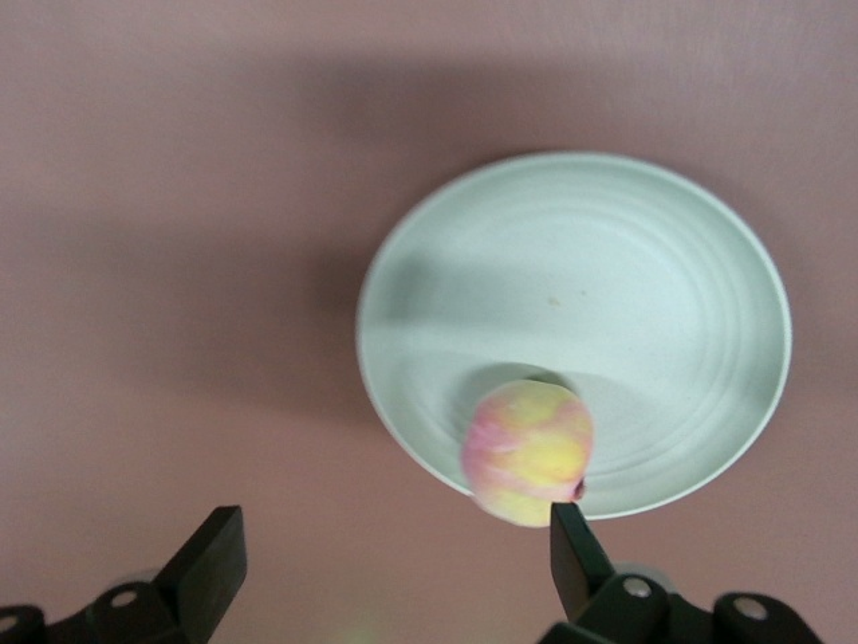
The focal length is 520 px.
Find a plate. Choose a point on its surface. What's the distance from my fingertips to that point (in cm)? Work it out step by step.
Where the fingertips would meet: pixel (398, 513), depth ≈ 16.4 cm
Plate: pixel (594, 274), depth ≈ 26.6 cm
Forward = object depth - fingertip depth = 26.6 - 16.4 = 10.2 cm
Right of the fingertips ≈ 9.4 cm
Down from the fingertips ≈ -8.5 cm
Total distance = √(forward² + right² + down²) = √(10.2² + 9.4² + (-8.5)²) = 16.3 cm
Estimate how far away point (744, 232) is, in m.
0.228
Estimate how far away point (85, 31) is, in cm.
27.7
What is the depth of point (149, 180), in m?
0.309
